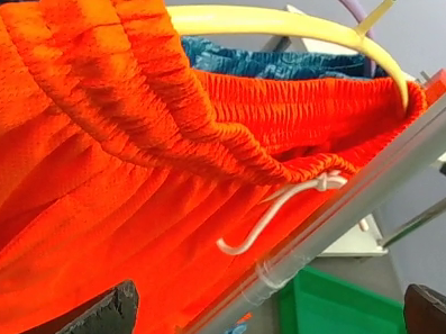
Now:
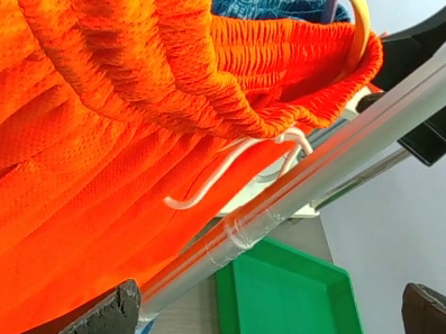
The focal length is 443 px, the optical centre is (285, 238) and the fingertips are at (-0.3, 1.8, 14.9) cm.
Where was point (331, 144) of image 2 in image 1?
[350, 185]
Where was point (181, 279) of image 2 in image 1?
[222, 316]
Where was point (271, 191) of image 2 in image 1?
[296, 232]
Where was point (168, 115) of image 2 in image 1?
[194, 162]
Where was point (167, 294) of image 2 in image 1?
[212, 330]
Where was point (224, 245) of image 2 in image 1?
[256, 285]
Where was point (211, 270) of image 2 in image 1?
[248, 308]
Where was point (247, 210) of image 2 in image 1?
[275, 251]
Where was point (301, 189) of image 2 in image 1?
[324, 229]
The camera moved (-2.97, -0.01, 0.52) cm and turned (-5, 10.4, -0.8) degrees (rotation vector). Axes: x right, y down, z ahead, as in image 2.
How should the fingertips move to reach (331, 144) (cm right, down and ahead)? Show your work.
Match in image 1: (350, 185)
Lens distortion: small
With the camera's turn undone = (350, 185) rotated by (5, -10.4, 0.8) degrees = (270, 146)
Parallax in x = 270 - 331 = -61 px
Pixels from centre = 270 - 285 = -15 px
Depth = (focal length * move right - pixels from centre * move ahead) / parallax = (443 * (-2.97) - (-15) * 0.52) / (-61) = (-1315.71 - (-7.8)) / (-61) = -1307.91 / (-61) = 21.4 cm
Right of the camera = (x - centre x) * depth / focal length = (331 - 285) * 21.4 / 443 = 2.2 cm
Down from the camera = (y - centre y) * depth / focal length = (144 - 238) * 21.4 / 443 = -4.5 cm
Offset = (right, down, depth) - fingertips = (2.2, -4.5, 21.4) - (-0.3, 1.8, 14.9) = (2.5, -6.3, 6.5) cm
Between the fingers? no
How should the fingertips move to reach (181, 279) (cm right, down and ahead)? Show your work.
Match in image 1: (222, 316)
Lens distortion: small
With the camera's turn undone = (222, 316) rotated by (5, -10.4, 0.8) degrees = (137, 278)
Parallax in x = 137 - 181 = -44 px
Pixels from centre = 137 - 285 = -148 px
Depth = (focal length * move right - pixels from centre * move ahead) / parallax = (443 * (-2.97) - (-148) * 0.52) / (-44) = (-1315.71 - (-76.96)) / (-44) = -1238.75 / (-44) = 28.2 cm
Right of the camera = (x - centre x) * depth / focal length = (181 - 285) * 28.2 / 443 = -6.6 cm
Down from the camera = (y - centre y) * depth / focal length = (279 - 238) * 28.2 / 443 = 2.6 cm
Offset = (right, down, depth) - fingertips = (-6.6, 2.6, 28.2) - (-0.3, 1.8, 14.9) = (-6.3, 0.8, 13.3) cm
Between the fingers? no
